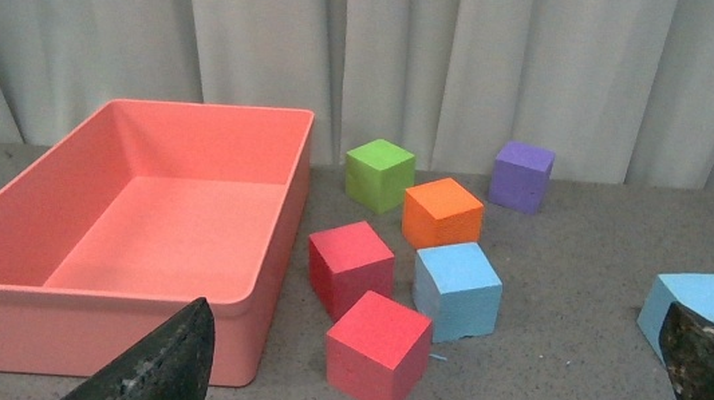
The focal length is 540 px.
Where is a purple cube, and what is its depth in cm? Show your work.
Location: (523, 166)
Opposite edges: (511, 207), (528, 146)
Size in pixels = √((528 − 511)² + (207 − 146)²) = 63 px
Physical size ≈ 7.7 cm
Distance = focal length × physical size ÷ size in pixels = 540 × 7.7 ÷ 63 = 66.0 cm
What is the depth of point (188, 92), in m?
0.703
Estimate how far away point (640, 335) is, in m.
0.496
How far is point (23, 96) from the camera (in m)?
0.727
